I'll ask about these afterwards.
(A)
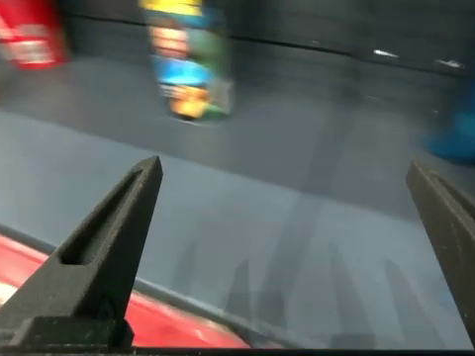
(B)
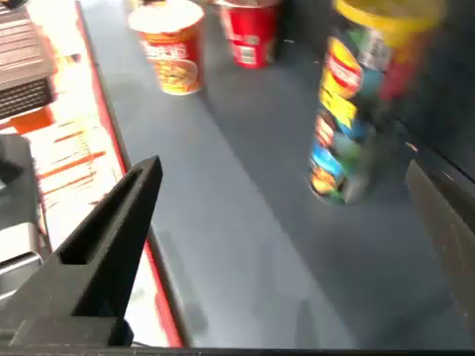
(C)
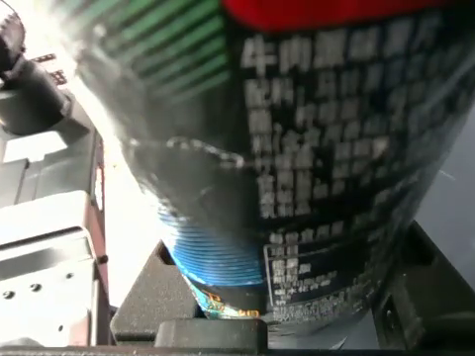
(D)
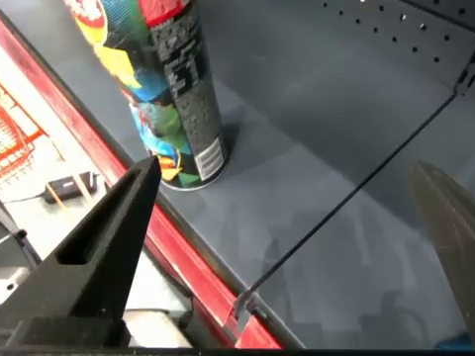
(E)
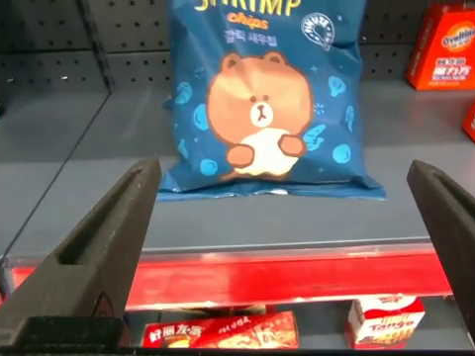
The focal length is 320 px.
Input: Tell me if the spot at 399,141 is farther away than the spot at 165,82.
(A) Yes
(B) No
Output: B
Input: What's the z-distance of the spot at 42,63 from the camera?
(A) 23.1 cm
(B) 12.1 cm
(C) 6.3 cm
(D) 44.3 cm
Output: D
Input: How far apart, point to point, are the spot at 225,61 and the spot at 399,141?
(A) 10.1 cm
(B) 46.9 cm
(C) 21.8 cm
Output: C
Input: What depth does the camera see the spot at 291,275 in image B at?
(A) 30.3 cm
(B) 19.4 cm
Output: A
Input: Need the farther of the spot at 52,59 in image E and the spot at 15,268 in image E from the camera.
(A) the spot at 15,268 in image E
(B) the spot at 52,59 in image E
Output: B
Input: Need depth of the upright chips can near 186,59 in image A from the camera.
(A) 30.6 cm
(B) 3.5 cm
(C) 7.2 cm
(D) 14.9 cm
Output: A
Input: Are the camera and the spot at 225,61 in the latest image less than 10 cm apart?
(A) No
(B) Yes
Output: A
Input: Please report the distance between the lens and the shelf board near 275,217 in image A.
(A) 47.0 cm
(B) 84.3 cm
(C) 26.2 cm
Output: C
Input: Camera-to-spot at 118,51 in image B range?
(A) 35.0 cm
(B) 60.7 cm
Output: B
